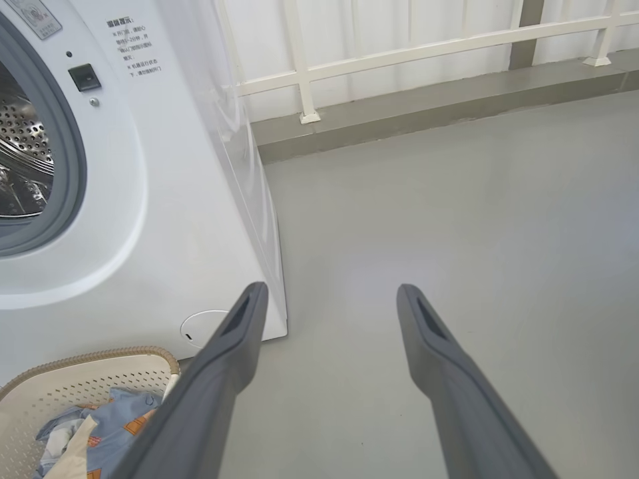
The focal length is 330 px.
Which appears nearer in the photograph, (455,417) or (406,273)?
(455,417)

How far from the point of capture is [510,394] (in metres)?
0.450

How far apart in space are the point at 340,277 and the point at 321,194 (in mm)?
337

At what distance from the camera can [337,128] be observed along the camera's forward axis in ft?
3.645

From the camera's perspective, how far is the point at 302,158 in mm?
1153

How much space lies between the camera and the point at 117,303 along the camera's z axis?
455 millimetres

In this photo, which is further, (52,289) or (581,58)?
(581,58)

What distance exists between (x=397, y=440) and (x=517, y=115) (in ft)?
3.726

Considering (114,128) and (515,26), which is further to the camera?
(515,26)

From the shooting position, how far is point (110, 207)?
1.256ft

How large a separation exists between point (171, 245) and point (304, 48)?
94.7cm

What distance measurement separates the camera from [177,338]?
52.1cm

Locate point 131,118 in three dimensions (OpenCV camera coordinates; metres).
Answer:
(-0.183, -0.118, 0.320)

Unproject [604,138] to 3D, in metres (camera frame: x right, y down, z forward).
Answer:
(0.813, -0.290, 0.917)

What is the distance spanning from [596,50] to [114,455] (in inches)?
65.05

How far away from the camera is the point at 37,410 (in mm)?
467

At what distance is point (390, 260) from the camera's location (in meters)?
0.693

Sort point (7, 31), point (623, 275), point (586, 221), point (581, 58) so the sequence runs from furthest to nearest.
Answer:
point (581, 58)
point (586, 221)
point (623, 275)
point (7, 31)

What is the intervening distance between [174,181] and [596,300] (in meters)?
0.663

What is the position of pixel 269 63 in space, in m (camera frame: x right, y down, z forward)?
(-0.165, -0.580, 1.083)

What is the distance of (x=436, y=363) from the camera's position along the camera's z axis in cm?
7.7

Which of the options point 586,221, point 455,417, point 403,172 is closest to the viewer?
point 455,417

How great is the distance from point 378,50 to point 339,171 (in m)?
0.476
